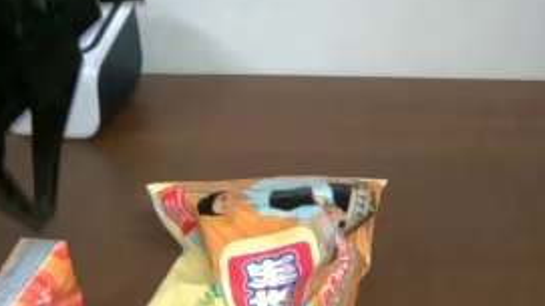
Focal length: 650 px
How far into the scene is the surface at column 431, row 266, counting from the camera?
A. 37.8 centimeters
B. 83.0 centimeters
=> A
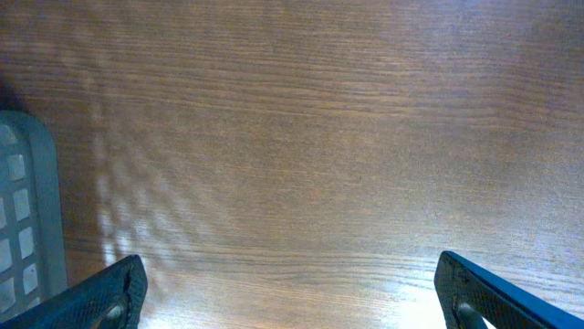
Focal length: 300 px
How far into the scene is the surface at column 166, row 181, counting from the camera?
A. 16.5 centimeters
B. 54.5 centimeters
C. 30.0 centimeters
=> C
